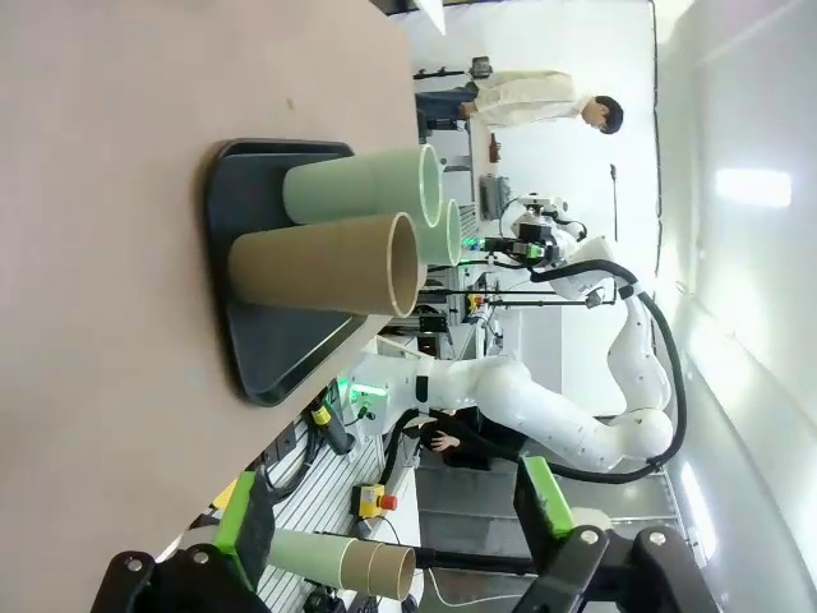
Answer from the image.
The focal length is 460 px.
distance camera the tan-brown cup near (x=355, y=264)
(in centimetres)
=> 34.9 centimeters from the camera.
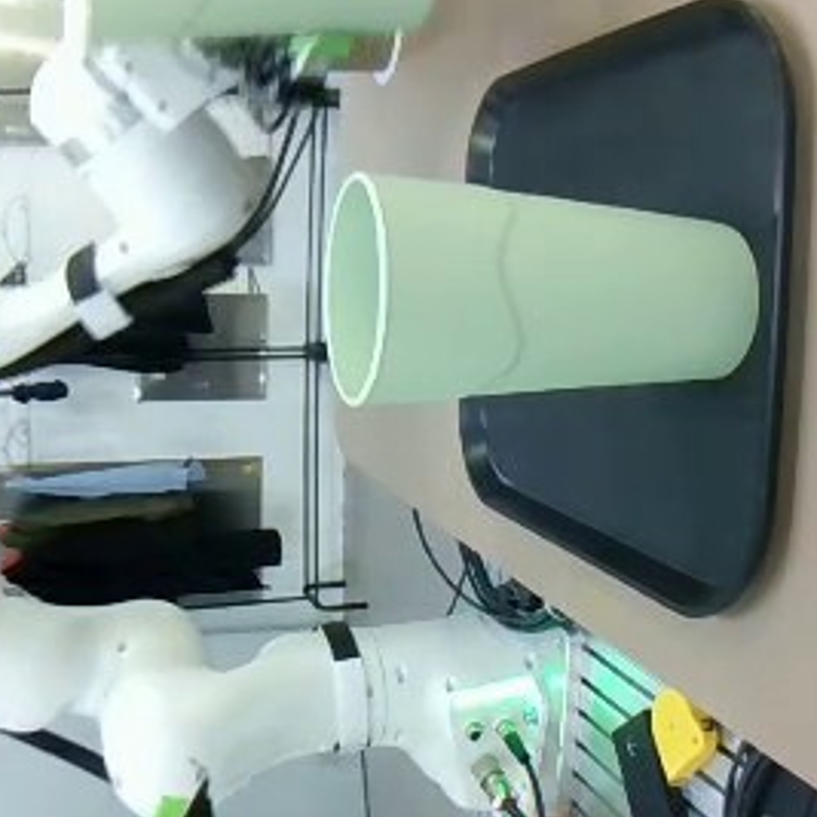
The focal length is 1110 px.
distance camera the black tray
(in centimetres)
=> 48.3 centimeters from the camera.
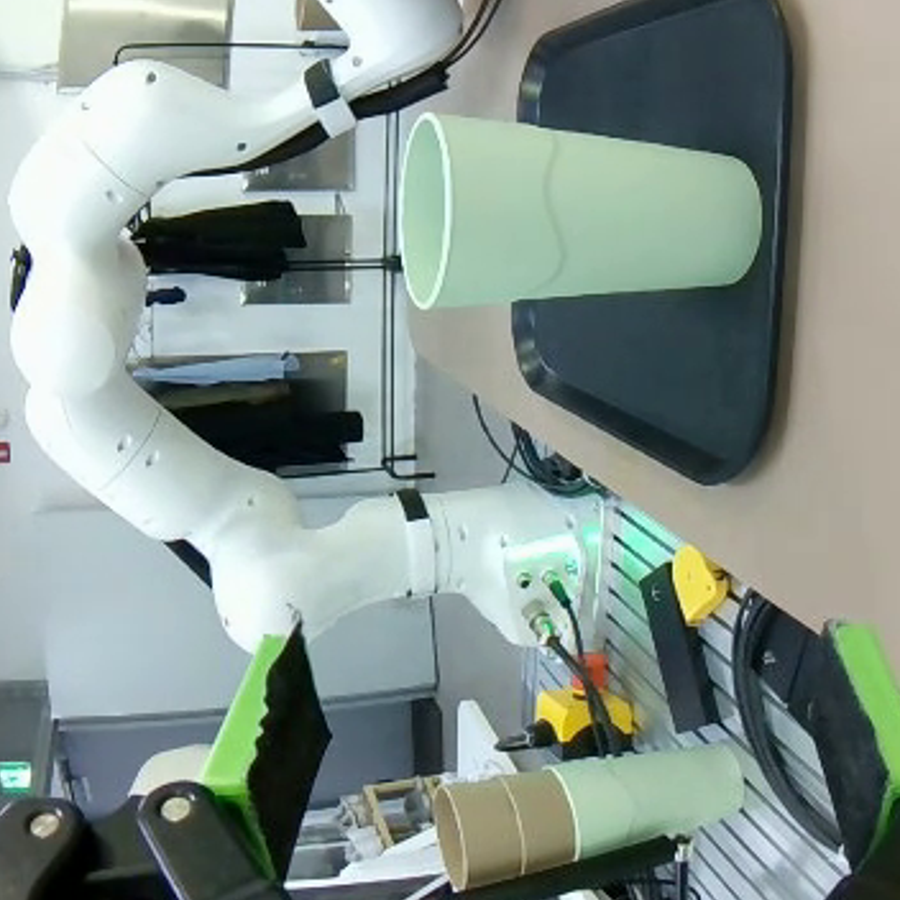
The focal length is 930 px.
distance camera the black tray
(in centimetres)
=> 48.3 centimeters from the camera.
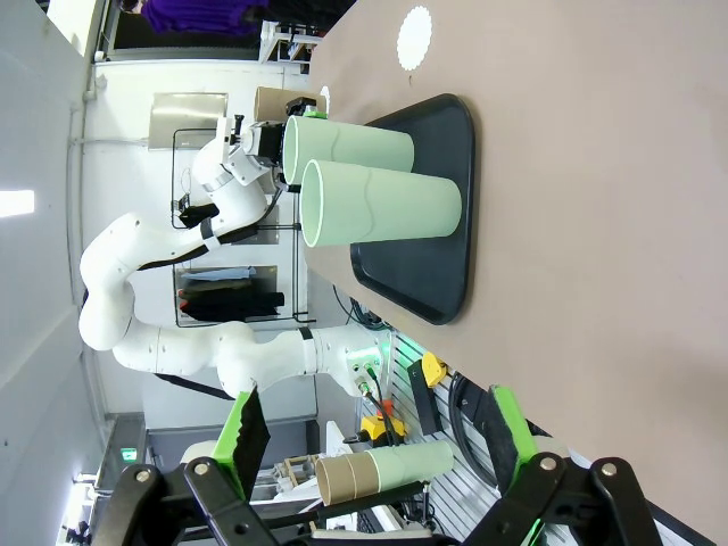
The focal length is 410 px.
distance camera the black tray
(in centimetres)
=> 52.0 centimeters from the camera.
